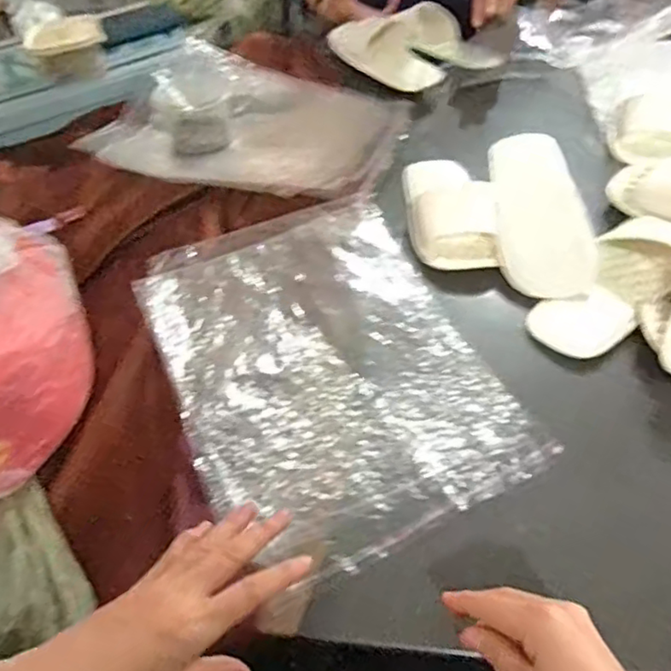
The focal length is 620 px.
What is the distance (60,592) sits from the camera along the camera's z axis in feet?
1.636

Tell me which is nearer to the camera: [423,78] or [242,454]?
[242,454]

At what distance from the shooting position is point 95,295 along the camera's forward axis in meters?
0.726

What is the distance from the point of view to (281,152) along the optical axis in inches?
34.01

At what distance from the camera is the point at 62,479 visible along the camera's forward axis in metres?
0.574

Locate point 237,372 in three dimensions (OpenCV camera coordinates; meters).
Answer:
(-0.098, 0.037, 0.622)

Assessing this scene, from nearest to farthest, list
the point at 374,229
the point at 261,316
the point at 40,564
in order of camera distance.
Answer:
the point at 40,564 → the point at 261,316 → the point at 374,229

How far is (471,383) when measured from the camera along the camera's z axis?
620 millimetres

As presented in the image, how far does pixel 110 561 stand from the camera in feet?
1.677

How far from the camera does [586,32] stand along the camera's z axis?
88.7 centimetres

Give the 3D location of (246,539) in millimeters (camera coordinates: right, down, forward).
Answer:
(-62, 143, 434)

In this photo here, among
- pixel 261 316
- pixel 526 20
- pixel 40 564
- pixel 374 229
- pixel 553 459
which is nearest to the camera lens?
pixel 40 564

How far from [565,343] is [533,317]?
0.044 m

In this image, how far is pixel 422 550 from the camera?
52.0 cm

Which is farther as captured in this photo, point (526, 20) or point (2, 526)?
point (526, 20)

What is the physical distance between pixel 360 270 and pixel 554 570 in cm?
36.2

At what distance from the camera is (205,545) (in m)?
0.434

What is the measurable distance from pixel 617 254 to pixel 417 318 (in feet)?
0.841

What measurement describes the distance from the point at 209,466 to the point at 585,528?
32.7 cm

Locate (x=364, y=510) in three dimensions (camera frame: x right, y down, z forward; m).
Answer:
(0.025, 0.153, 0.542)

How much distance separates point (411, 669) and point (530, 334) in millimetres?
345

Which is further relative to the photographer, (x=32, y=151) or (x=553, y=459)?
(x=32, y=151)

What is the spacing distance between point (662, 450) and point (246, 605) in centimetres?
40.1
